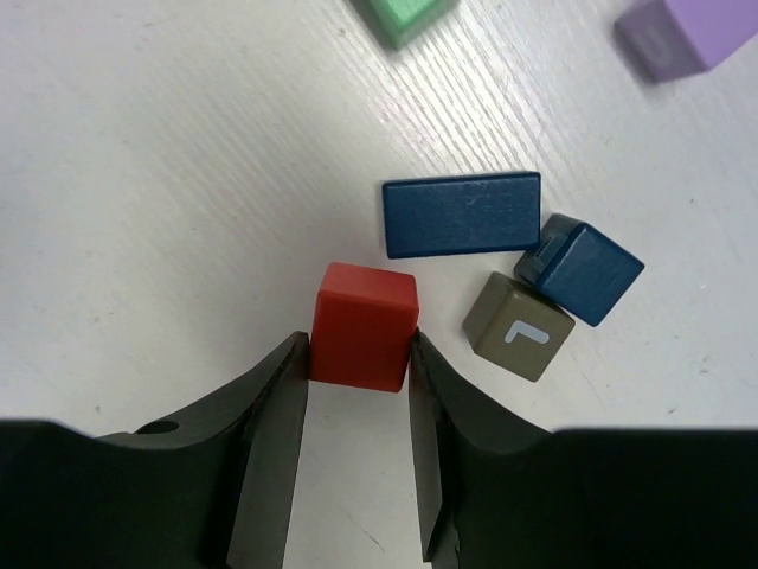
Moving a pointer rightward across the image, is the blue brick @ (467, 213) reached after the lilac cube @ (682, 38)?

no

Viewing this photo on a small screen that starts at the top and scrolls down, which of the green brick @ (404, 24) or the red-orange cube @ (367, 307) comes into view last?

the red-orange cube

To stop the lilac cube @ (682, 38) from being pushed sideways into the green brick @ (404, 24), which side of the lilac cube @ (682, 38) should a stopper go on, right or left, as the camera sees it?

left

